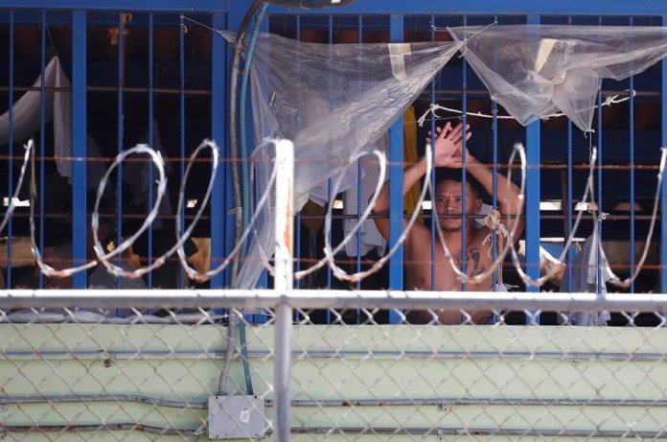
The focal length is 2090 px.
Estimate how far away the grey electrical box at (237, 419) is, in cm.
1035.2
